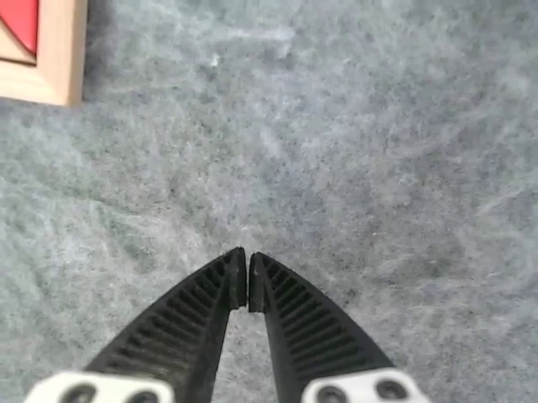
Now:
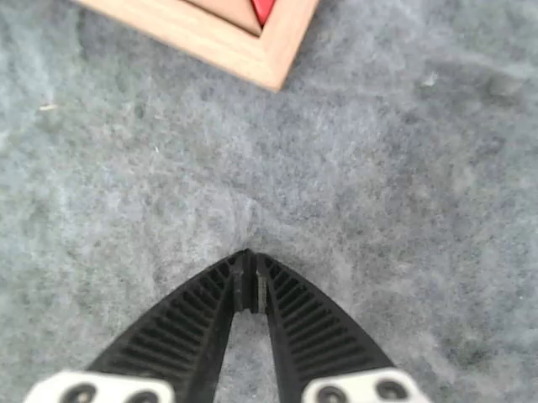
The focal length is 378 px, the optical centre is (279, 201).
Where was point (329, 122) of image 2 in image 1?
[141, 120]
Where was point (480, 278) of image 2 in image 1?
[328, 223]
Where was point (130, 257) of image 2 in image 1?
[11, 270]
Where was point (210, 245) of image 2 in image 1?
[75, 247]
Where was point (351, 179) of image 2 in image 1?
[177, 163]
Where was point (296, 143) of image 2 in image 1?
[119, 144]
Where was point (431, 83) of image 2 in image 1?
[216, 63]
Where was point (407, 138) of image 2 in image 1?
[214, 116]
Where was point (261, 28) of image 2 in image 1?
[35, 58]
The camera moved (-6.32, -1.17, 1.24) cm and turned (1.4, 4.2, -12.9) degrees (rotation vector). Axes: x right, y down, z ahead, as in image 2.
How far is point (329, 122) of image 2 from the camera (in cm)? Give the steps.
Same point in image 1: (141, 120)
Lens distortion: small
Without the rotation = (141, 120) rotated by (-1.4, -4.2, 12.9) degrees = (131, 95)
Shift in x = 131 − 329 = -198 px
Pixels from centre = 131 − 279 = -148 px
Depth = (focal length × move right − pixels from centre × move ahead) ÷ shift = (378 × (-6.32) − (-148) × 1.24) ÷ (-198) = (-2388.96 − (-183.52)) ÷ (-198) = -2205.44 ÷ (-198) = 11.1 cm
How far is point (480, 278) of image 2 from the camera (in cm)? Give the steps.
Same point in image 1: (328, 223)
Lens distortion: small
Without the rotation = (328, 223) rotated by (-1.4, -4.2, 12.9) degrees = (293, 239)
Shift in x = 293 − 480 = -187 px
Pixels from centre = 293 − 279 = 14 px
Depth = (focal length × move right − pixels from centre × move ahead) ÷ shift = (378 × (-6.32) − 14 × 1.24) ÷ (-187) = (-2388.96 − 17.36) ÷ (-187) = -2406.32 ÷ (-187) = 12.9 cm
